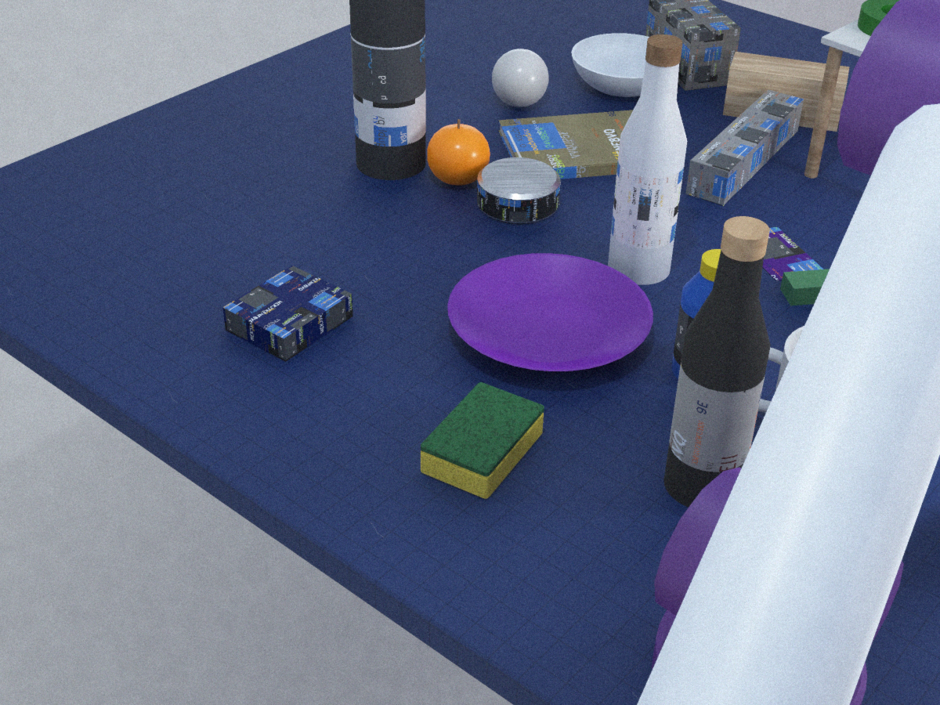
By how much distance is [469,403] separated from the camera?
1.008 metres

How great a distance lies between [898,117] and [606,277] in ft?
1.734

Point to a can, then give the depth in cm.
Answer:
(518, 190), 126.9 cm

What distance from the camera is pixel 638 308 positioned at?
113.3 cm

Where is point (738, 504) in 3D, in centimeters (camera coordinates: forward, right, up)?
(54.7, 11.6, -6.6)

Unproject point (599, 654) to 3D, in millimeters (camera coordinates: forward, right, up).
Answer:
(845, 87, -202)

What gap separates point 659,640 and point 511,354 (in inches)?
13.83

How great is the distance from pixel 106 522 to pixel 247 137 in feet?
2.932

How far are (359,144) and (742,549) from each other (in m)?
0.907

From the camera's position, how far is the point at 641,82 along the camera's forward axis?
4.843 feet

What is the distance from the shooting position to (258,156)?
139.0 cm

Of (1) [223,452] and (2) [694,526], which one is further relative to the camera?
(1) [223,452]

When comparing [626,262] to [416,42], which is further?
[416,42]

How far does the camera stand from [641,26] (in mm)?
1698

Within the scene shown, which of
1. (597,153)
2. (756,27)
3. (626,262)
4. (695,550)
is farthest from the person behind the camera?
(756,27)

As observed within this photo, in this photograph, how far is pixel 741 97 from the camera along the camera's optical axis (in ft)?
4.824

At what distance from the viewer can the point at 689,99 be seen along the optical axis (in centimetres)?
152.0

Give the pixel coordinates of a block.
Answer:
[782, 80]

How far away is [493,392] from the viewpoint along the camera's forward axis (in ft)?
3.342
